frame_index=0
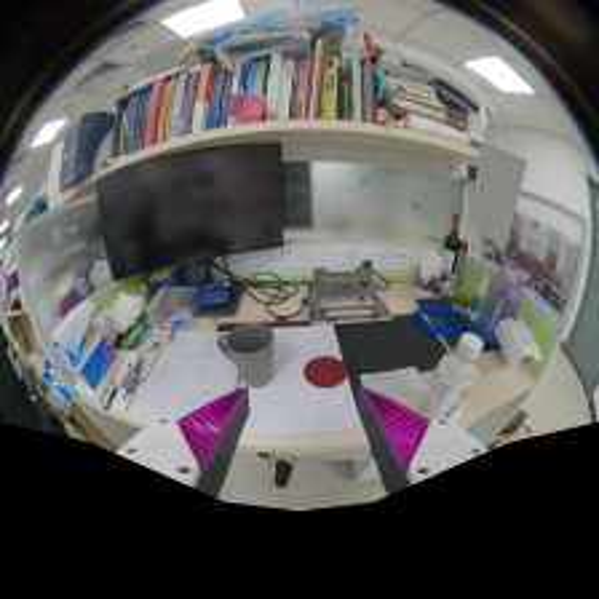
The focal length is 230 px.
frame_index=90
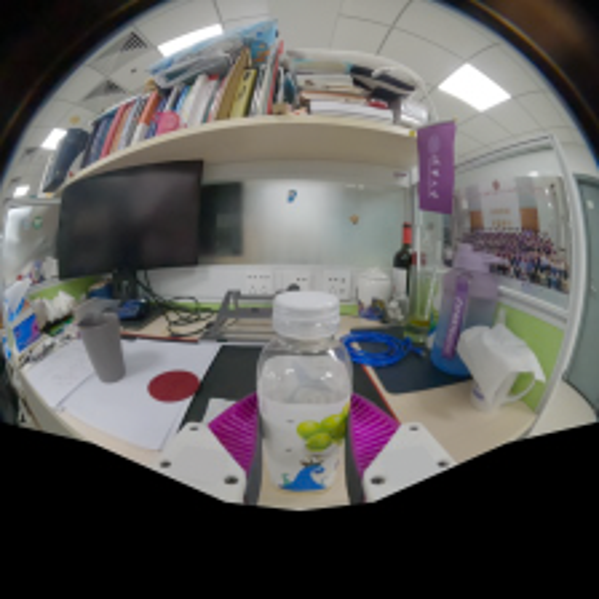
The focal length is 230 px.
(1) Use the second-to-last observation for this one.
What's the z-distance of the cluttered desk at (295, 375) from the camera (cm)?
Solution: approx. 44.7 cm
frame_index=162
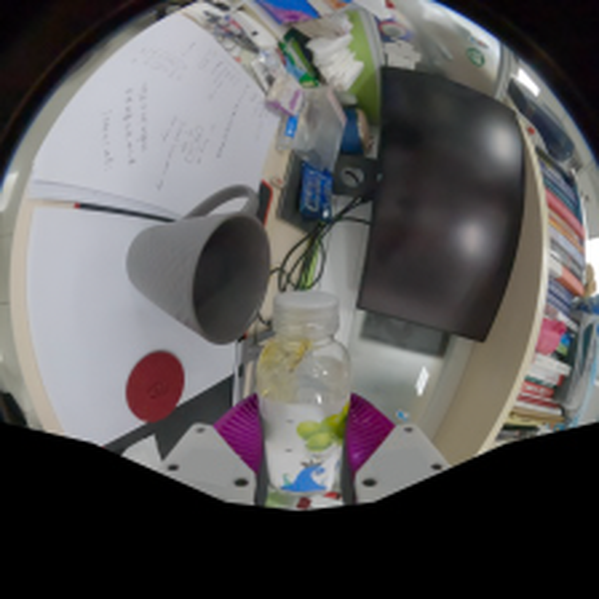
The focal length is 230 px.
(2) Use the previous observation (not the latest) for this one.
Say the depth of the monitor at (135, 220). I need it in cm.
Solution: approx. 51.9 cm
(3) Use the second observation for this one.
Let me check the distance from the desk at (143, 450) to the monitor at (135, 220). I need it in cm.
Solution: approx. 60.8 cm
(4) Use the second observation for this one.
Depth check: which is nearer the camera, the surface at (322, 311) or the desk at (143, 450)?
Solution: the surface at (322, 311)
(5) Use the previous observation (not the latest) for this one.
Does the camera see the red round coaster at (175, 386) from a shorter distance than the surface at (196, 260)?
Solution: yes
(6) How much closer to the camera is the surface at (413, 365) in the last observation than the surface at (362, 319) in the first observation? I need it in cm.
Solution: 8.5 cm
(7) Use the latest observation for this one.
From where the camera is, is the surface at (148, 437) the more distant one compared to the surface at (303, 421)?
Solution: yes
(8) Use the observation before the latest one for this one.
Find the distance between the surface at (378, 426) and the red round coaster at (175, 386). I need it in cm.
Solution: approx. 31.3 cm
